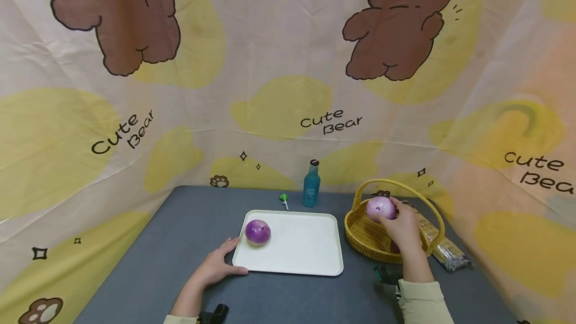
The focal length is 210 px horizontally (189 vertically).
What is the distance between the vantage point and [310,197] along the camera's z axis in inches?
29.31

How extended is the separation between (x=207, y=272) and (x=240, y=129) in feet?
1.457

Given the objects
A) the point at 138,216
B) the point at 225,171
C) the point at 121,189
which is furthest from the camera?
the point at 225,171

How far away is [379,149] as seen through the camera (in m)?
0.730

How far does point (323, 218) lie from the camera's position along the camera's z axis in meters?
0.722

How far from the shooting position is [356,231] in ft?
2.266

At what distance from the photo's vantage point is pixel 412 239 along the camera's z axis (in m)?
0.475

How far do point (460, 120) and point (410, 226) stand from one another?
1.351 feet

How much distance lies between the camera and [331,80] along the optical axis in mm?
559

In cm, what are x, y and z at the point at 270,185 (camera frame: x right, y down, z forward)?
(-8.1, 10.7, 84.7)

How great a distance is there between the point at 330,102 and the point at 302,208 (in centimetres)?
42.8

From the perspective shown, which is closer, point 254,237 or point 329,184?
point 254,237

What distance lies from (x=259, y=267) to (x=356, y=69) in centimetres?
63.2

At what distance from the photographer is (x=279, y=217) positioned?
72.1 centimetres

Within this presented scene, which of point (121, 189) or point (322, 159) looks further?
point (322, 159)

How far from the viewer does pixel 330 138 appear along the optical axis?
2.254ft

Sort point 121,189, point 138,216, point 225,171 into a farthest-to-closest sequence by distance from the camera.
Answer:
point 225,171
point 138,216
point 121,189

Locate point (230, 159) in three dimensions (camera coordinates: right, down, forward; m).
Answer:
(-0.219, -0.009, 0.772)

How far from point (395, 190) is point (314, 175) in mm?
354

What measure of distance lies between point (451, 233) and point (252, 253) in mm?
689

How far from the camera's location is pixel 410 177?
780mm

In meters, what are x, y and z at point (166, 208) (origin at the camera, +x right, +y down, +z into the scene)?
(-0.436, 0.181, 0.743)

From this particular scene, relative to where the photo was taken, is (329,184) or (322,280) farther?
(329,184)
